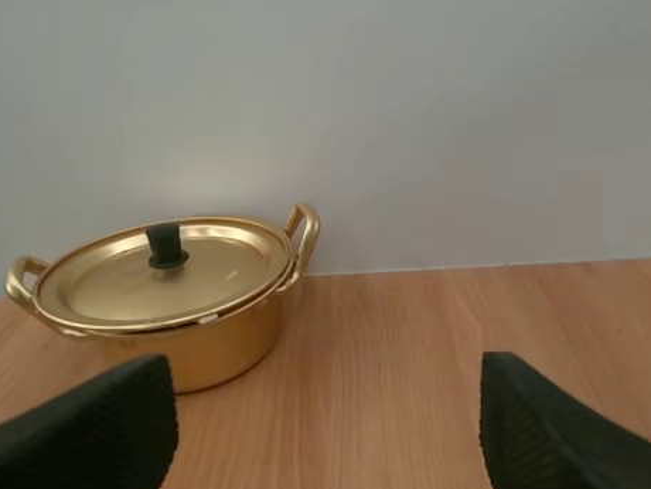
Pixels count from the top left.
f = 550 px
Q: If the camera stays put, does the lid need to go right or left to end up horizontally centred?
Options: right | left
A: right
Q: Considering only horizontal position, should the pot @ <193, 288> be moved right or left to be centred in the frame?
Options: left | right
A: right
